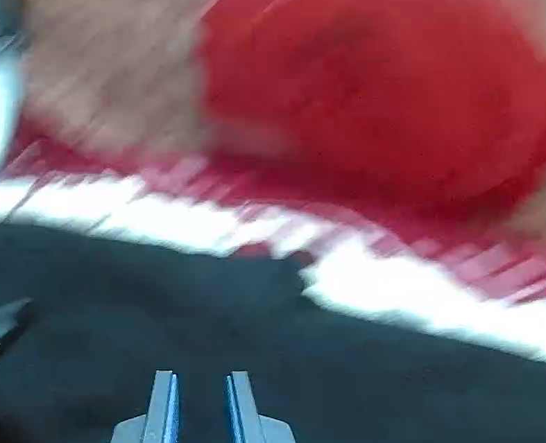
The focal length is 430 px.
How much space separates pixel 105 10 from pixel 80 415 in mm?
747

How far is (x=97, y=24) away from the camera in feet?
2.216

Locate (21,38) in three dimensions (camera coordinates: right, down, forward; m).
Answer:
(-0.543, -0.441, 0.788)

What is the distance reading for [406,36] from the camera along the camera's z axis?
0.364 metres

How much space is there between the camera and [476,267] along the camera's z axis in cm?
28.5

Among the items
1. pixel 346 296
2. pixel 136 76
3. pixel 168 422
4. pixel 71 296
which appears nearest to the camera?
pixel 168 422

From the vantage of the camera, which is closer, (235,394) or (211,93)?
(235,394)

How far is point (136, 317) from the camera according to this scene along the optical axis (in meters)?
0.197

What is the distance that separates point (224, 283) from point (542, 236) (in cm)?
37.9

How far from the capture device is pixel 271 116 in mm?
421

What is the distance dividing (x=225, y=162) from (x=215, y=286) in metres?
0.275

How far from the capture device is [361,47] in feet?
1.238

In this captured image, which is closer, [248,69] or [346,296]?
[346,296]

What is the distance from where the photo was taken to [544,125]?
1.161 feet

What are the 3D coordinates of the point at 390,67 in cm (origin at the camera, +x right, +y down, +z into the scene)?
(11.3, -14.4, 37.2)

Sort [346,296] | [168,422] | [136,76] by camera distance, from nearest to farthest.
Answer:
[168,422]
[346,296]
[136,76]

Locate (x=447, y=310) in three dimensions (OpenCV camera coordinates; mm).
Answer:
(107, 50, 240)

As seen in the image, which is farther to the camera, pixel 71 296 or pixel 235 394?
pixel 71 296

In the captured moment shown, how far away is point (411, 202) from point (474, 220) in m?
0.075

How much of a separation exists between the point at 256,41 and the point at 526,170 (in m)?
0.299

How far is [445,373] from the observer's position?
175 millimetres

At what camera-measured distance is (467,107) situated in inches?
14.10

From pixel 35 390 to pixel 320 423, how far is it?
11.9cm
